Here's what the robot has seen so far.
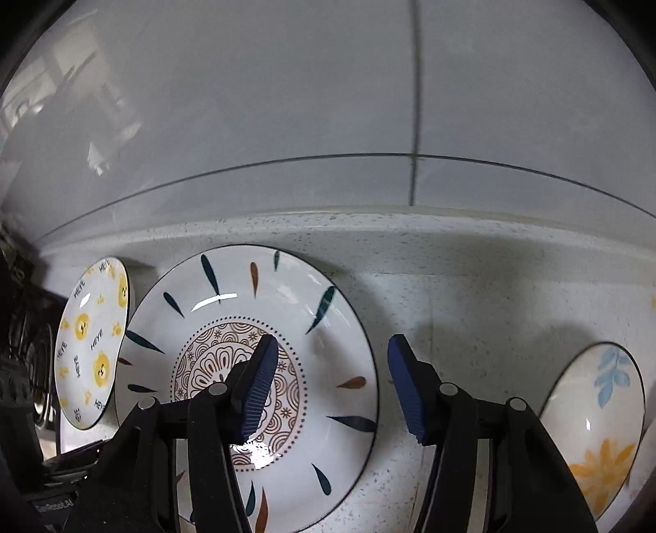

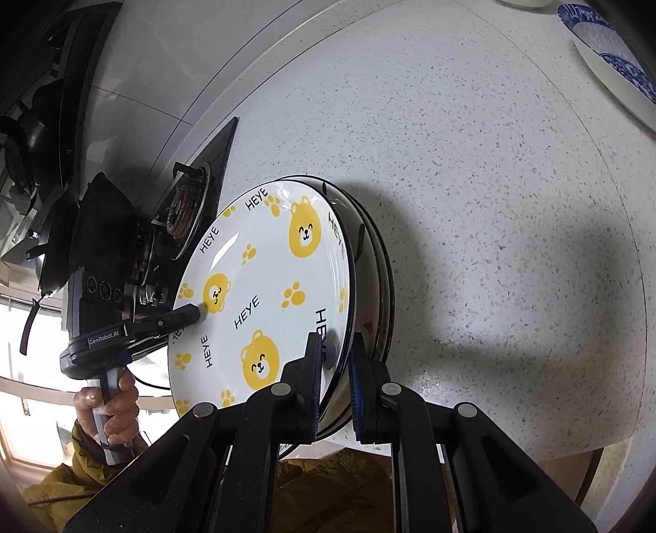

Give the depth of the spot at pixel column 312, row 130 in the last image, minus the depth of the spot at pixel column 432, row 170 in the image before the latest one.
10.1 cm
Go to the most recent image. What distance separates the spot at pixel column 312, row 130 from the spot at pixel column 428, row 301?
20.5 cm
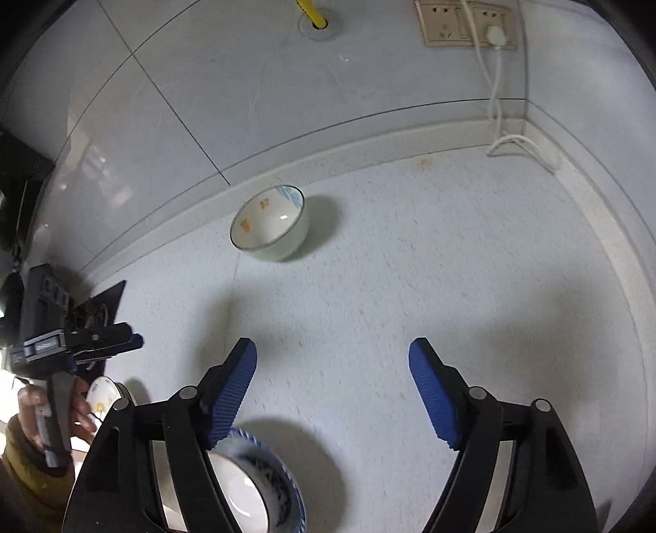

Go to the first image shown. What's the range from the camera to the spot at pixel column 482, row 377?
13.1 cm
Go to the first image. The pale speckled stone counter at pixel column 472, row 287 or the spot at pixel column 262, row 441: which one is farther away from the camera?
The pale speckled stone counter at pixel column 472, row 287
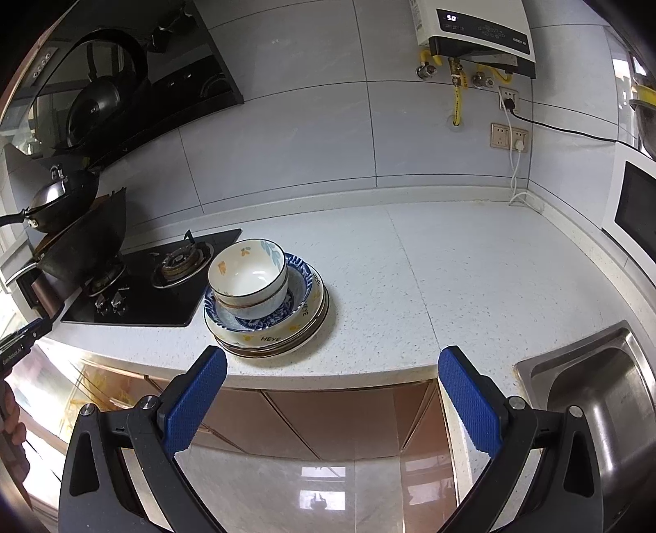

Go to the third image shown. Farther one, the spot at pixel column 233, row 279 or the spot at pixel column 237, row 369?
The spot at pixel column 233, row 279
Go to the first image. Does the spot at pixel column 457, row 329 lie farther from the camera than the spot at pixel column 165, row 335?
No
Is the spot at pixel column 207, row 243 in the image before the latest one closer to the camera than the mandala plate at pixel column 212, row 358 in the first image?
No
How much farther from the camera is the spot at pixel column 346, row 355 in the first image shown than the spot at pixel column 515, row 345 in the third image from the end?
4.3 cm
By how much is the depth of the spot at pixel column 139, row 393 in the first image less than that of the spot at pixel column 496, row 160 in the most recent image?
47.5 cm
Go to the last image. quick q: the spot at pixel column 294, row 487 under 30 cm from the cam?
No
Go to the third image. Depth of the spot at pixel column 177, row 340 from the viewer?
36.6 cm
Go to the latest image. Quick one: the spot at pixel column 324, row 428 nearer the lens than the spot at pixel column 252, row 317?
No
